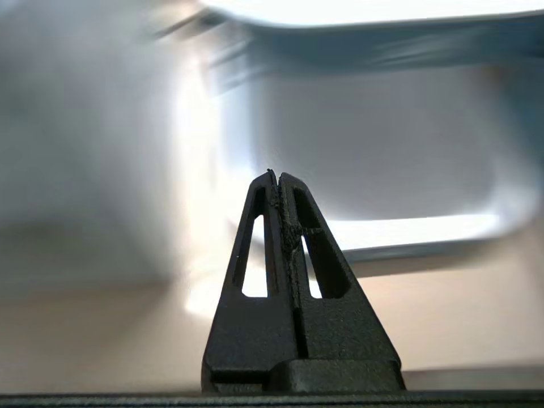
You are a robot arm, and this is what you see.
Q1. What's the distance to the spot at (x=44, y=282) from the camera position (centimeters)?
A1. 43.0 cm from the camera.

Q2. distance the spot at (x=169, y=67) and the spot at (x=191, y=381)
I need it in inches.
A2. Close to 16.5 in.

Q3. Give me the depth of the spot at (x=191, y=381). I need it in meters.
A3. I'd estimate 0.391 m.

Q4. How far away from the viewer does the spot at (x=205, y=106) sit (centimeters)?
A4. About 54.6 cm.

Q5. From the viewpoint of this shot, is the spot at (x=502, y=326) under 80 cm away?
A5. Yes.

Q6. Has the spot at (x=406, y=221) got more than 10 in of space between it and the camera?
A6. Yes.

